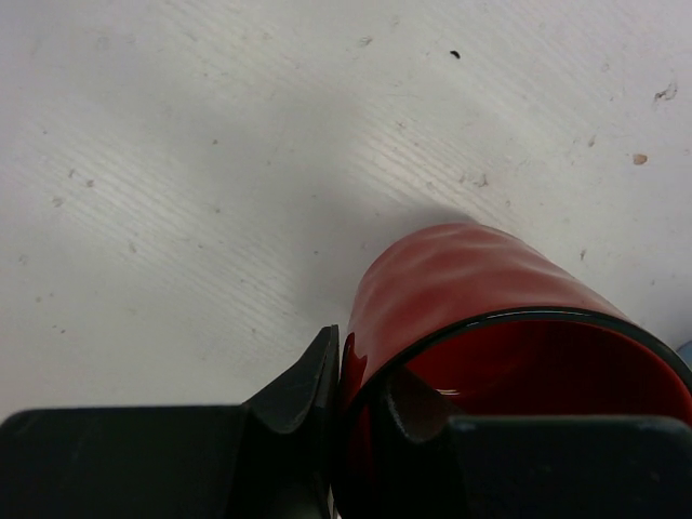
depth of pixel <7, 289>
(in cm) 18.1 cm
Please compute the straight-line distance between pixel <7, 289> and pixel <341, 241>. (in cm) 14.5 cm
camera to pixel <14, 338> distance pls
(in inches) 7.4 in
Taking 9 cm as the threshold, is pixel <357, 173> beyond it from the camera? yep
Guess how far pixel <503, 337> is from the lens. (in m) 0.177 m
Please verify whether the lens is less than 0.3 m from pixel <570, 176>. yep
